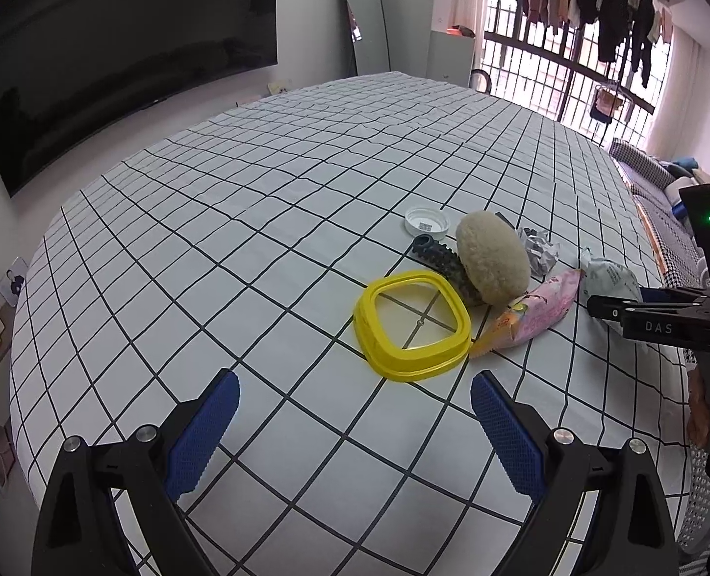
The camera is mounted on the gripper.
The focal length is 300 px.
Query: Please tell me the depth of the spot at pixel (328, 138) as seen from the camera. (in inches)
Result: Approximately 16 inches.
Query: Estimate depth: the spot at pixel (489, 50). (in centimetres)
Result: Roughly 256 centimetres.
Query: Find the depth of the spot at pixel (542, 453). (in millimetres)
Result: Somewhere near 61 millimetres.
